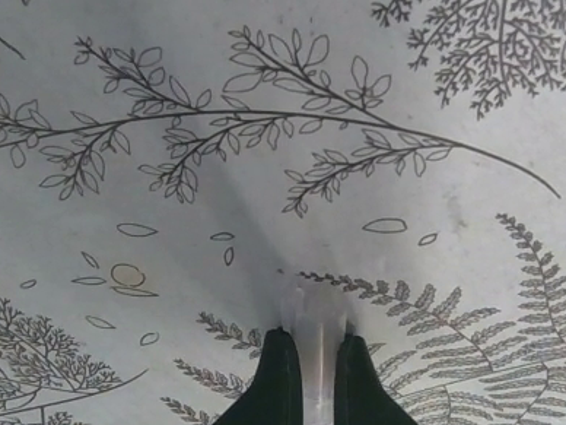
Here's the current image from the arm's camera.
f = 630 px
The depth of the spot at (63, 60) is 0.111 meters.
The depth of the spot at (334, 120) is 0.112 meters.
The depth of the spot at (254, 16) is 0.102 meters.
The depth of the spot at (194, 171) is 0.123 meters.
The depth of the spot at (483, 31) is 0.099 meters.
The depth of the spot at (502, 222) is 0.121 meters.
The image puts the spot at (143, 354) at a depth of 0.159 meters.
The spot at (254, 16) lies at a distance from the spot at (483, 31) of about 0.036 meters.
